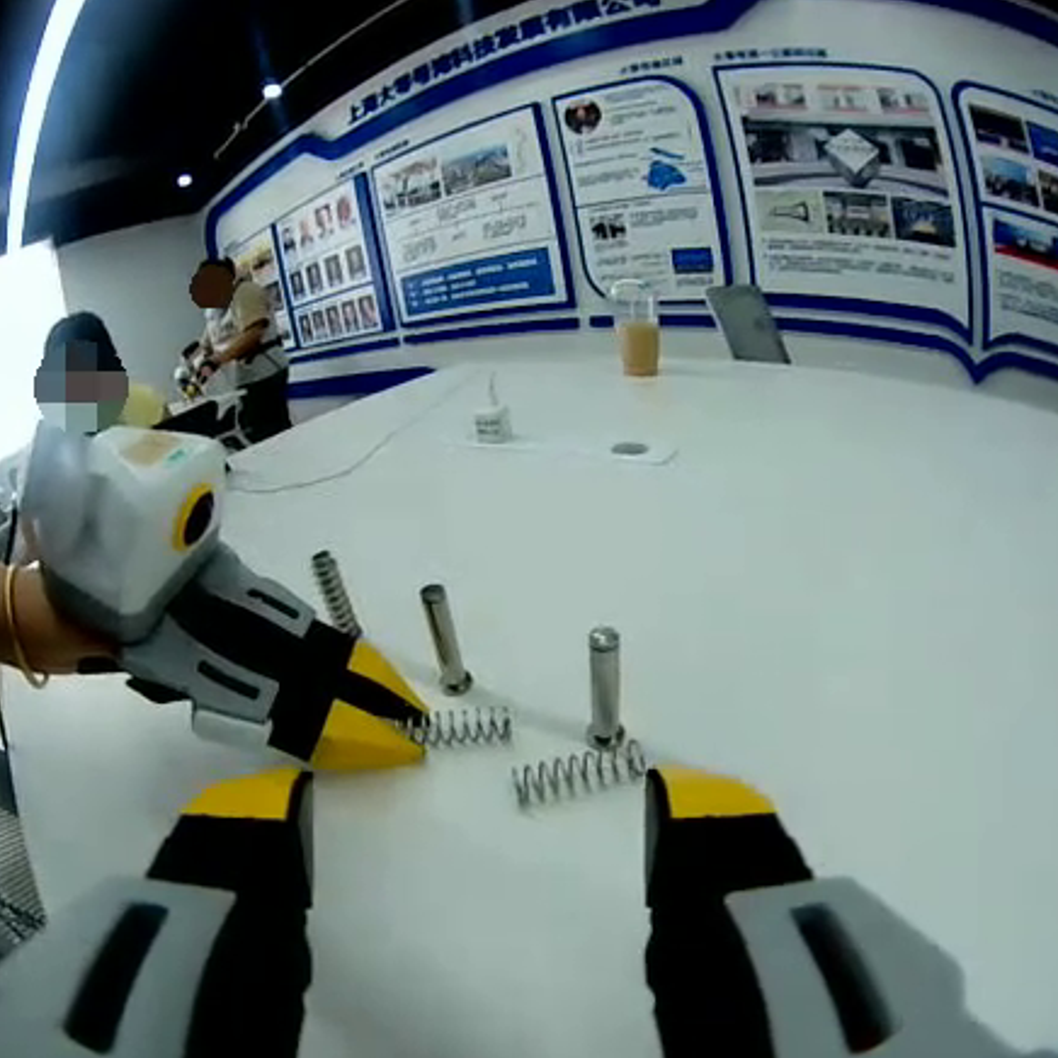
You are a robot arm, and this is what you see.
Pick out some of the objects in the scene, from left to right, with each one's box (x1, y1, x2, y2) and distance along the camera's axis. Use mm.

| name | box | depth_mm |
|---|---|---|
| metal pin | [420, 585, 473, 694] | 242 |
| metal pin | [587, 626, 624, 750] | 195 |
| iced coffee cup | [609, 279, 660, 376] | 796 |
| gray mesh chair | [706, 284, 791, 364] | 1048 |

